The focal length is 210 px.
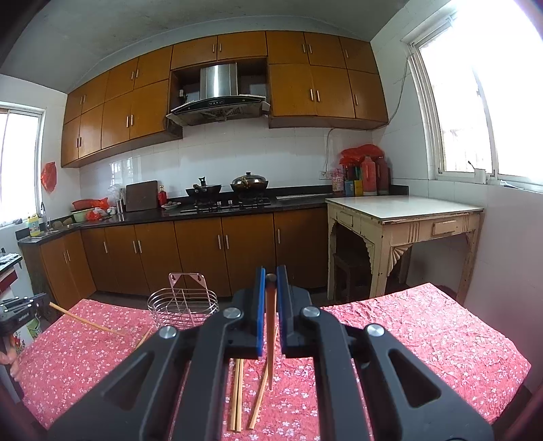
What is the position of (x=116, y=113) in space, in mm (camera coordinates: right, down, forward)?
(-1547, -1074, 1448)

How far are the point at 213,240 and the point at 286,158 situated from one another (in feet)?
3.570

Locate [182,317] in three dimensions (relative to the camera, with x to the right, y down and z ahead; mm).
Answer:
(-241, 261, 488)

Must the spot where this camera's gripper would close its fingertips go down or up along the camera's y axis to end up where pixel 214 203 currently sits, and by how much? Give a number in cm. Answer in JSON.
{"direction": "up", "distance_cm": 19.1}

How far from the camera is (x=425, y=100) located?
111.9cm

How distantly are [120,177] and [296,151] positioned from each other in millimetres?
2035

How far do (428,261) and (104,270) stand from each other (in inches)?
116.22

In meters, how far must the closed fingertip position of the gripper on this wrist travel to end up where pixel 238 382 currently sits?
0.309

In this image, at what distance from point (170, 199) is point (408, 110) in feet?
8.002

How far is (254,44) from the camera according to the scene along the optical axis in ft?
4.662

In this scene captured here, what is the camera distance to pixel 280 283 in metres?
0.103

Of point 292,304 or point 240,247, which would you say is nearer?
point 292,304

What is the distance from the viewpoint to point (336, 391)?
1.60 inches

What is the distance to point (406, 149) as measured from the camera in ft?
4.827

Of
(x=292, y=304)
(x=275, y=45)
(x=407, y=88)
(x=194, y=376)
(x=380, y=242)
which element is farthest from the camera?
(x=275, y=45)

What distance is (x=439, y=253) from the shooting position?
1201 millimetres

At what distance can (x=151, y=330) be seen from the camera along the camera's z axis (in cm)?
42.2

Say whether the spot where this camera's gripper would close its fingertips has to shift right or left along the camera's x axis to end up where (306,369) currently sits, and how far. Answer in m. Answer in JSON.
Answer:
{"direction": "right", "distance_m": 0.067}

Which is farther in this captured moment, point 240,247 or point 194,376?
point 240,247

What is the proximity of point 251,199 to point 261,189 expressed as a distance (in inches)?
4.73

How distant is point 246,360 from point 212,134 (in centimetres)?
204.1

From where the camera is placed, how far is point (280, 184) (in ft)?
6.796

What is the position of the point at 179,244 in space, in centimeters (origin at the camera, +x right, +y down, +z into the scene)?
(-71.6, 18.3, 152.4)

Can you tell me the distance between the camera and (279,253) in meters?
1.588

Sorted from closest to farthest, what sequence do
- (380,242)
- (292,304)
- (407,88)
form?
(292,304), (380,242), (407,88)

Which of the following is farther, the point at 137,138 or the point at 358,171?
the point at 358,171

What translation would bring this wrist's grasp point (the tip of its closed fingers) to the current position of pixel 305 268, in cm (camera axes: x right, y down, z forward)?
(28.0, 34.1, 150.2)
